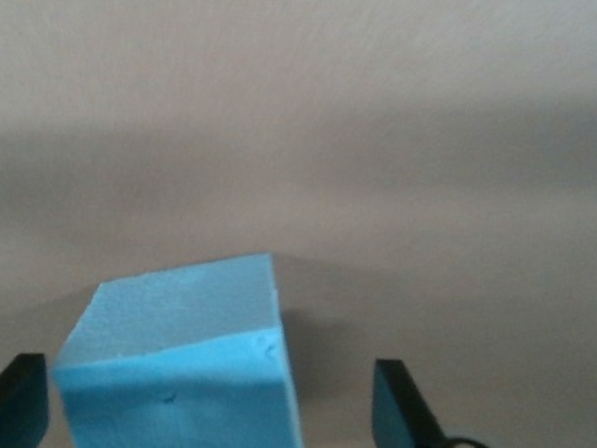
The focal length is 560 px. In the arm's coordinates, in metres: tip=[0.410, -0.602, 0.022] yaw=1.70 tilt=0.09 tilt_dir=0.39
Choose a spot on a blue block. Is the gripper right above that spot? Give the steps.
Blue block: pixel (177, 405)
Going straight down, the gripper lands at: (211, 392)
Gap right in the picture ≈ -0.006 m
Gap up in the picture ≈ 0.014 m, after correcting for the viewing angle (in raw pixels, the point is below the landing spot)
Picture right, in the arm's axes = (cos(yaw), sin(yaw)) = (cos(1.70), sin(1.70)) = (-0.129, 0.992)
Picture up, in the arm's axes = (-sin(yaw), cos(yaw)) = (-0.992, -0.129)
Move = gap right · picture right + gap up · picture up = -0.006 · (-0.129, 0.992) + 0.014 · (-0.992, -0.129) = (-0.013, -0.008) m
Target = tip + move = (0.410, -0.602) + (-0.013, -0.008) = (0.397, -0.610) m
Length of the move = √((-0.013)² + (-0.008)²) = 0.015 m
Lined up (within 0.02 m)? 0.015 < 0.02, so yes
